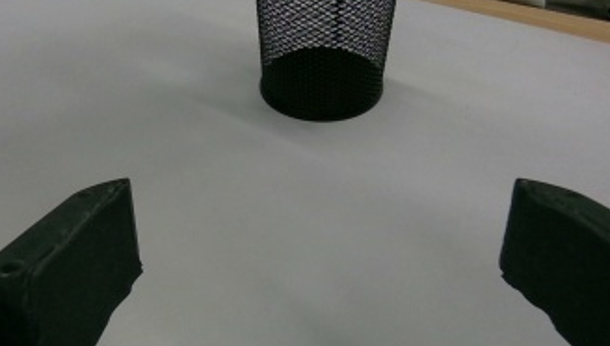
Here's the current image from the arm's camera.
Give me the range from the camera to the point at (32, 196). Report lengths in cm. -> Around 20.5 centimeters
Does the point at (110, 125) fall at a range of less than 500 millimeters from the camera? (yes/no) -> Yes
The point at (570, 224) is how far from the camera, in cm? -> Around 7.8 centimeters
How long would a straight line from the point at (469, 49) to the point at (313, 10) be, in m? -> Around 0.167 meters
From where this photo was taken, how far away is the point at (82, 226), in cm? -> Around 6.7 centimeters
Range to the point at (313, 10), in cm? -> Around 20.4 centimeters
